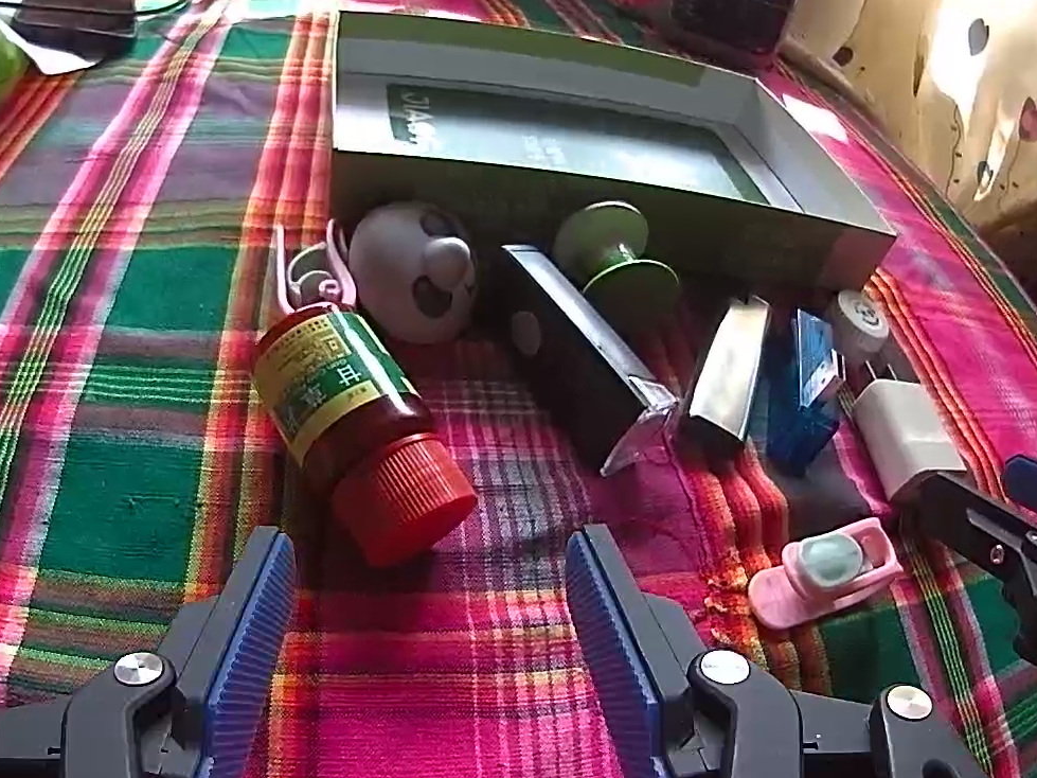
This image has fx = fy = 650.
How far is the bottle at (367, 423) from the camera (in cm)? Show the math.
Physical span: about 2.9 cm
Edges: (302, 469), (415, 391)
Span in pixels = sqrt((415 - 302)^2 + (469 - 391)^2) = 137 px
Depth = focal length * physical span / span in pixels = 650 * 2.9 / 137 = 13.8 cm
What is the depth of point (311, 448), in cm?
13.4
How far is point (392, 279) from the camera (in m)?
0.18
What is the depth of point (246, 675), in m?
0.08
